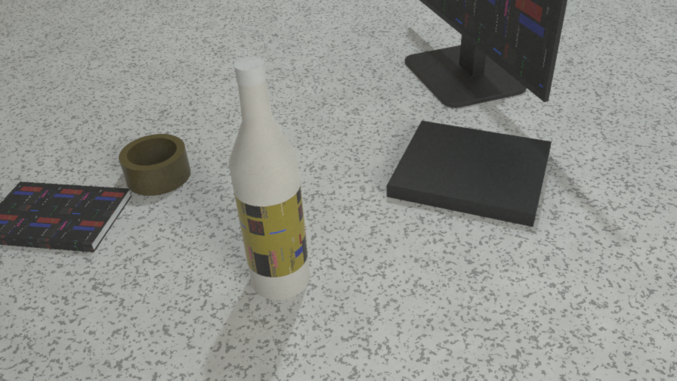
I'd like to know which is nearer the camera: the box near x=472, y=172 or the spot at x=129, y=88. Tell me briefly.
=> The box near x=472, y=172.
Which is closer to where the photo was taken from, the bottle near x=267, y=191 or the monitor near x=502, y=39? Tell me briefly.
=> The bottle is nearer the lens.
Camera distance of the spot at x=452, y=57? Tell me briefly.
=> I'd say 1239 millimetres.
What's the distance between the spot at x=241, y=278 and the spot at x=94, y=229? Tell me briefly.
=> Somewhere around 236 millimetres.
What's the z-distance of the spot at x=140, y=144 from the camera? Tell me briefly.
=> Roughly 973 millimetres.
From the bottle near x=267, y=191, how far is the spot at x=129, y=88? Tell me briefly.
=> Around 690 millimetres, point to point.
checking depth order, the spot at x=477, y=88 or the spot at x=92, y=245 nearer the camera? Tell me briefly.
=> The spot at x=92, y=245, it seems.
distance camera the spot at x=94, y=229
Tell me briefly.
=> 858 millimetres.
